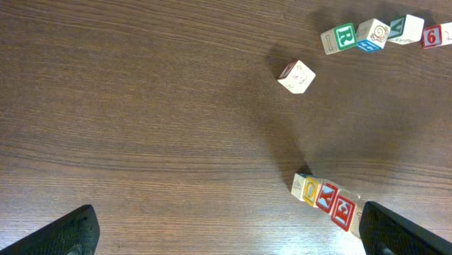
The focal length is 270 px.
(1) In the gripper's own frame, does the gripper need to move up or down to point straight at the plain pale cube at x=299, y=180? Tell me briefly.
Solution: Move down.
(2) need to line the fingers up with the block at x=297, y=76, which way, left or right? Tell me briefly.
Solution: The block at x=297, y=76 is positioned to the gripper's right.
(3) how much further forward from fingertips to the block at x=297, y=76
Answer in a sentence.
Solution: In the pointing direction, the distance still to close between the jaws and the block at x=297, y=76 is 10.0 inches.
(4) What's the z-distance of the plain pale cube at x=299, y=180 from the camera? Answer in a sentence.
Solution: From the viewpoint of this photo, the plain pale cube at x=299, y=180 is 14.1 inches away.
